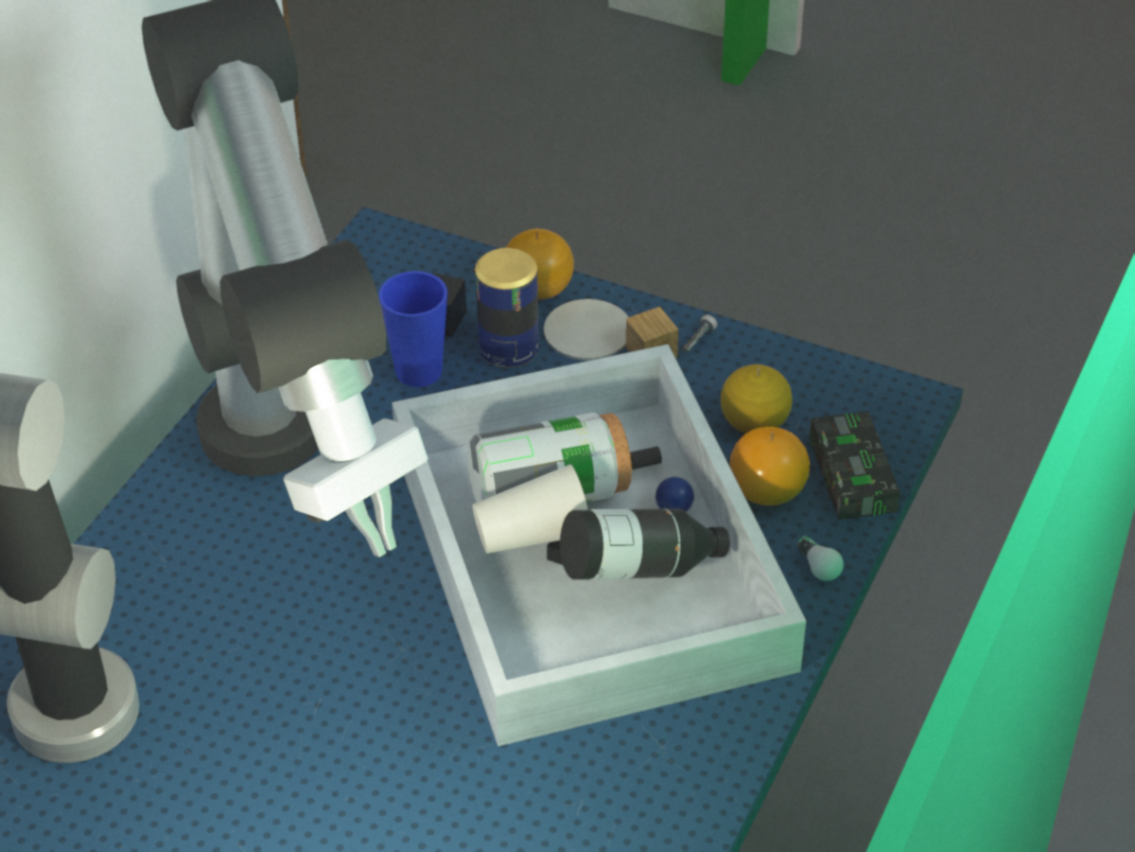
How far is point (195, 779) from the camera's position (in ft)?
6.55

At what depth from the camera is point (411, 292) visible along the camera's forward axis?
234.5 cm

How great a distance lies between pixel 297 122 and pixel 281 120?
207.1 centimetres

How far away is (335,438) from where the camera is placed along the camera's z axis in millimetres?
1848

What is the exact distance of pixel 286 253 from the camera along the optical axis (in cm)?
181.0

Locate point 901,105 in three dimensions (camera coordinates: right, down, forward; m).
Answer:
(0.641, -0.613, 4.170)

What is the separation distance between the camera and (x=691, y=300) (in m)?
3.77

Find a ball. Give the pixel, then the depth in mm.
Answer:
[674, 494], 2197 mm

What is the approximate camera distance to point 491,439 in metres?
2.17

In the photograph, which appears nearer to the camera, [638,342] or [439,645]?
[439,645]

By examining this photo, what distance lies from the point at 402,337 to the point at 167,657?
0.43 meters

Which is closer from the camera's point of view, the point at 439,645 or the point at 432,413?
the point at 439,645

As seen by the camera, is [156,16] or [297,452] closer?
[156,16]

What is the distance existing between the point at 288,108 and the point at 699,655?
2.957 ft

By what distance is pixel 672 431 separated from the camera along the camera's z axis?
230.8 centimetres

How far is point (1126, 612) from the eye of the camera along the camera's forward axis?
3.26m

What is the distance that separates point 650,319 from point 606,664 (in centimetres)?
51.4

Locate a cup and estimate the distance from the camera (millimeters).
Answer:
(529,511), 2102 millimeters

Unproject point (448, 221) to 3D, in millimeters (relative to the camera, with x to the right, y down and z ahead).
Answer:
(-214, -368, 3928)
